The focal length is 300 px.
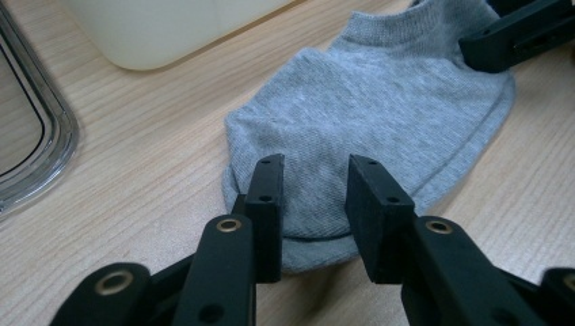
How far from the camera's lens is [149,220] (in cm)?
11.2

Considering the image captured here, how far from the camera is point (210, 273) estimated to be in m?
0.054

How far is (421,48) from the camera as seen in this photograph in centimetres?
14.7

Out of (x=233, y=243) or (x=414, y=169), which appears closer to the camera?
(x=233, y=243)

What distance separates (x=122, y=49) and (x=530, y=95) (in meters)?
0.205

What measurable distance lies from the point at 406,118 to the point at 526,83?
0.084 metres

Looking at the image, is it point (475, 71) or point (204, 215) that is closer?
point (204, 215)

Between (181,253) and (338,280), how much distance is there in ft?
0.185

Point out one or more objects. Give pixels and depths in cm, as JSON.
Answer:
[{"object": "flat sock", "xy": [380, 95], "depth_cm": 13.2}]

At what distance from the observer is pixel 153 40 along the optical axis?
14.2cm

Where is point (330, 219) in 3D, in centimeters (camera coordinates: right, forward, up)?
(1.4, 9.6, -1.8)

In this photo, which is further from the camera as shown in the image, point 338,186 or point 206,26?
point 206,26

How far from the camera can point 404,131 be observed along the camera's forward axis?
118 mm

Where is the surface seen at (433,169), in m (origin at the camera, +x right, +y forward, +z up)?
(0.052, 0.105, -0.002)

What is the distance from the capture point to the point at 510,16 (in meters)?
0.138

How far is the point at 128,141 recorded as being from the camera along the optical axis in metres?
0.133

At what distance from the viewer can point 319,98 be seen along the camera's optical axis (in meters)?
0.129

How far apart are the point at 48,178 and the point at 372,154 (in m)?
0.131
